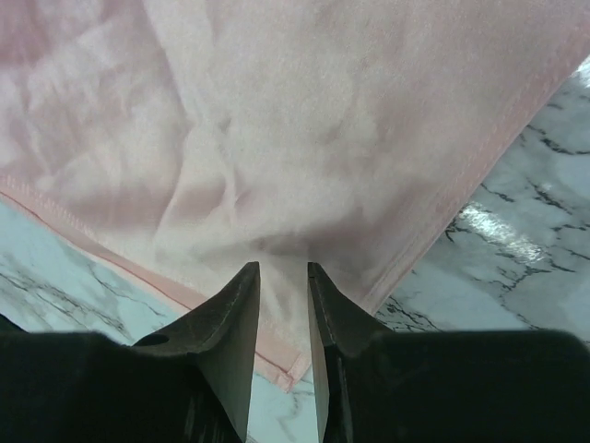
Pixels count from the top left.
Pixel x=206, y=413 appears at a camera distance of 6.7 centimetres.
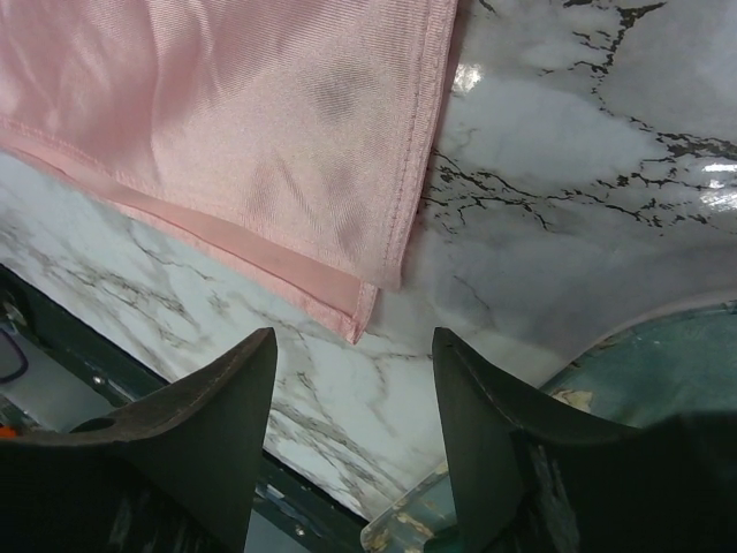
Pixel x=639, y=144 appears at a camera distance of 10.1 centimetres.
